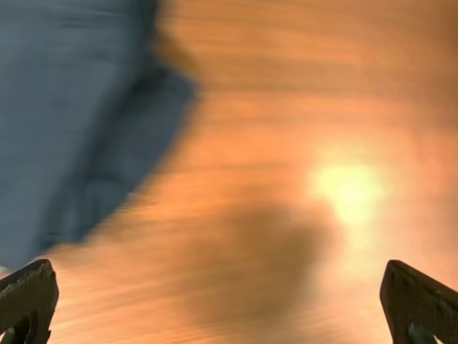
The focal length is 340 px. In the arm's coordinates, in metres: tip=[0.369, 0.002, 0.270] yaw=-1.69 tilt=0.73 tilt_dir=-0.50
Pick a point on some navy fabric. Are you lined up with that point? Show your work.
Navy fabric: pixel (39, 101)
Where the gripper would land, going straight down: (134, 241)
Offset right in the image ~ -0.104 m
Offset up in the image ~ 0.137 m
Image right, in the arm's axes = (cos(yaw), sin(yaw)) = (cos(-1.69), sin(-1.69)) = (-0.119, -0.993)
Image up, in the arm's axes = (-sin(yaw), cos(yaw)) = (0.993, -0.119)
Move = offset right * image right + offset up * image up = -0.104 * (-0.119, -0.993) + 0.137 * (0.993, -0.119) = (0.148, 0.087) m
Target = tip + move = (0.369, 0.002) + (0.148, 0.087) = (0.517, 0.089) m
Length of the move = sqrt(0.148**2 + 0.087**2) = 0.172 m
Lined up (within 0.02 m)? 0.172 >= 0.02, so no
